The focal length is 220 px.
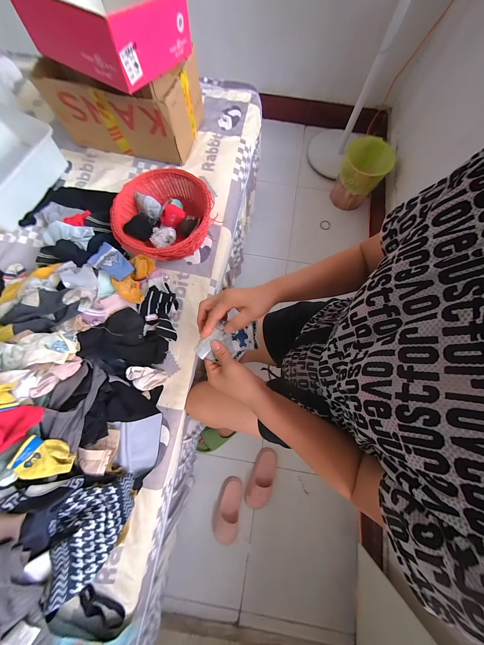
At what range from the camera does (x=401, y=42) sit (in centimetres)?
87.9

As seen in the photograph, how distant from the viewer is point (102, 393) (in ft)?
1.591

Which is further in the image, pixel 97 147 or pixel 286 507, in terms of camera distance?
pixel 286 507

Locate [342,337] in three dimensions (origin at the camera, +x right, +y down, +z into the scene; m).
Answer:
(0.144, 0.022, 0.307)

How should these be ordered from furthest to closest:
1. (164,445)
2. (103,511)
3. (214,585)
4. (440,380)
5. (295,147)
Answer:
(295,147) > (214,585) > (164,445) > (103,511) > (440,380)

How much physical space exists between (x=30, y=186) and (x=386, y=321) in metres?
1.047

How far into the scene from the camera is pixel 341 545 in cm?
87.7

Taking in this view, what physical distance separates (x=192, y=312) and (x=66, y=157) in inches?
28.52

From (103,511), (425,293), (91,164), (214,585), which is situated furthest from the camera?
(214,585)

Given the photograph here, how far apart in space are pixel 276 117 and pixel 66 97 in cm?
120.1

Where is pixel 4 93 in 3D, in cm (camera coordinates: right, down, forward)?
(-83.3, -80.5, 75.6)

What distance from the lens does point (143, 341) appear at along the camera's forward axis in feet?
1.782

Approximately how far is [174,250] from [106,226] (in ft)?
0.916

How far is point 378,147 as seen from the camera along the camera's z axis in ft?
3.439

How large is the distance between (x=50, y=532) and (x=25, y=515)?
0.188 feet

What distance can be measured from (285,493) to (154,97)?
141.0cm

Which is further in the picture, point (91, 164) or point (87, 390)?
point (91, 164)

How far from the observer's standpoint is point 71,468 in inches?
16.99

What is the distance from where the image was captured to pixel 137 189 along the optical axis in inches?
25.53

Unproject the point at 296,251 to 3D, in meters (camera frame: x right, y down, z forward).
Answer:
(0.300, -0.392, 1.173)

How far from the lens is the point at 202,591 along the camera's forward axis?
819 mm

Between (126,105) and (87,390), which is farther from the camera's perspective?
(126,105)

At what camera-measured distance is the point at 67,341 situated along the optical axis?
0.450 meters
